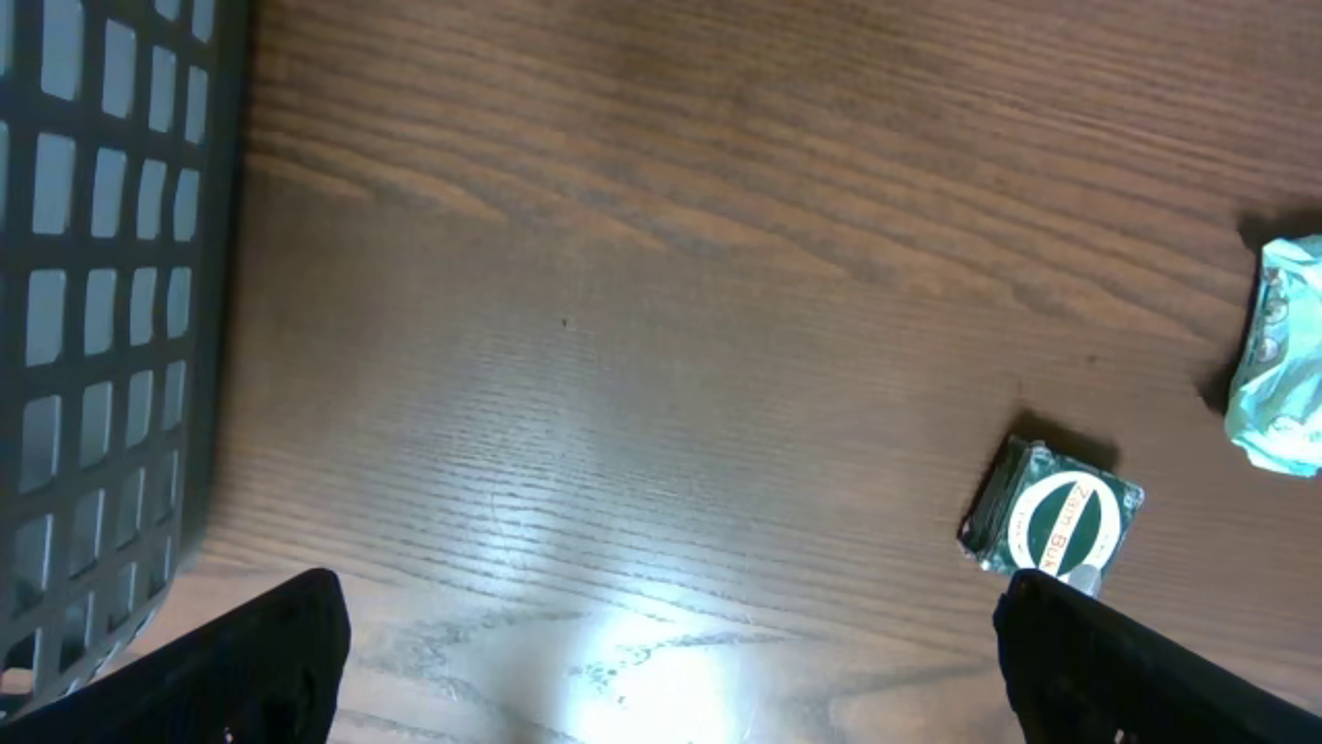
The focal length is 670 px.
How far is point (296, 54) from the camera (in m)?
0.289
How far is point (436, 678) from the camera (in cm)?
33.5
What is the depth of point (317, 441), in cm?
31.5
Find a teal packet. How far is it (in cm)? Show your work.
Pixel: (1273, 414)
Edges: (1273, 242), (1273, 470)
Apparent size = 470 - 242 = 228 px
Actual size ≈ 11.2 cm
Distance from the camera = focal length × actual size / apparent size = 670 × 11.2 / 228 = 32.9 cm
